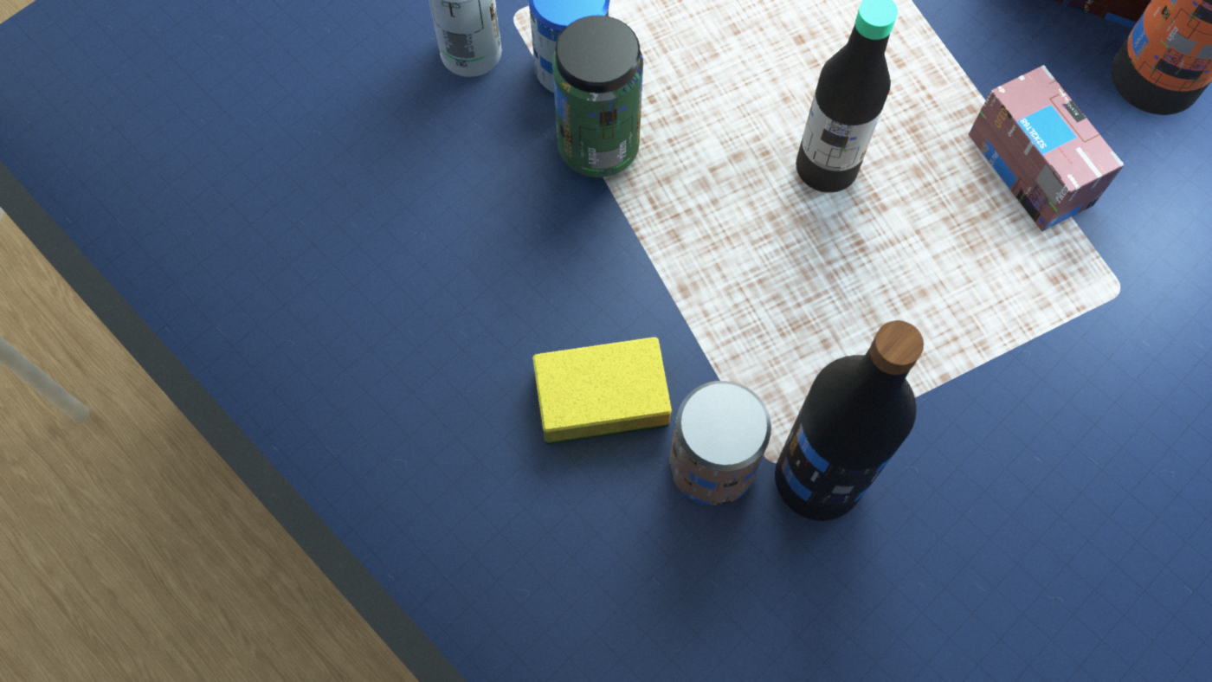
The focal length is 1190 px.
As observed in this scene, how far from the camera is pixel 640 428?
1.029 m

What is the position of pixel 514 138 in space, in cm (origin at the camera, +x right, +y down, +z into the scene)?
(-8.8, -19.4, 114.7)

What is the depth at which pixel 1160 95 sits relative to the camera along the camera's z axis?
1.133 meters

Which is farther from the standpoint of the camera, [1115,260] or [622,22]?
[1115,260]

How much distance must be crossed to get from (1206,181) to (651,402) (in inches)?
22.90

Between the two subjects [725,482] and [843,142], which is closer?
[725,482]

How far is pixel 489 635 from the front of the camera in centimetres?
96.7

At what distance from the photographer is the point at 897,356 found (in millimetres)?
737

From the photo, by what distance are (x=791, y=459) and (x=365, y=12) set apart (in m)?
0.635

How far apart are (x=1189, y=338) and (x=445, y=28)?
73.2cm

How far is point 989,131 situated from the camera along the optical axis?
1114mm

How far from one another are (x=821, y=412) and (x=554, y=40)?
453mm

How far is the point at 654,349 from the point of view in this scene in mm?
1024

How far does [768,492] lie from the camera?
1.014m

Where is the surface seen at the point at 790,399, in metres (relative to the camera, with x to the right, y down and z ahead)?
(0.162, 0.051, 1.045)

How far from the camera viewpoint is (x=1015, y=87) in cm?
108.1

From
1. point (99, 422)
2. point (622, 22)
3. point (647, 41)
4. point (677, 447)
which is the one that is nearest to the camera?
point (677, 447)
